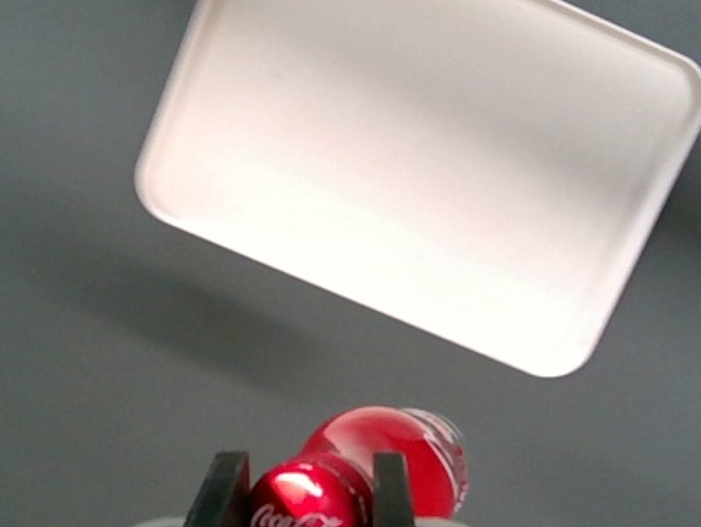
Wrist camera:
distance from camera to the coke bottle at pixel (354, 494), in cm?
Approx. 14.1 cm.
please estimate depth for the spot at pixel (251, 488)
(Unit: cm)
Approx. 14.2 cm.
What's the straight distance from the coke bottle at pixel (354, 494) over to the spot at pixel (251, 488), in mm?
Approx. 21 mm.
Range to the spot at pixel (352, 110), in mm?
Approx. 518 mm.
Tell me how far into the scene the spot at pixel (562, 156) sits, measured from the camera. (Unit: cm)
Approx. 52.6 cm.
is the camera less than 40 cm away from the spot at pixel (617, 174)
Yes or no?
No.
